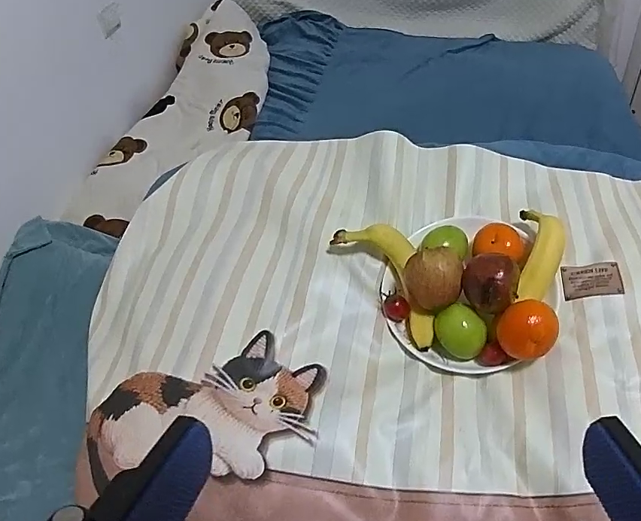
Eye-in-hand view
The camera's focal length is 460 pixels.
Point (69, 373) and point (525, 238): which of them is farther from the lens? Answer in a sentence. Given point (69, 373) and point (525, 238), the farther one from the lens is point (69, 373).
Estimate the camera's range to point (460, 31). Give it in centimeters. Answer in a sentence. Point (460, 31) is at a depth of 151.5 centimetres.
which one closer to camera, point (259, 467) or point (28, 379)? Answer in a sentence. Between point (259, 467) and point (28, 379), the lens is nearest to point (259, 467).
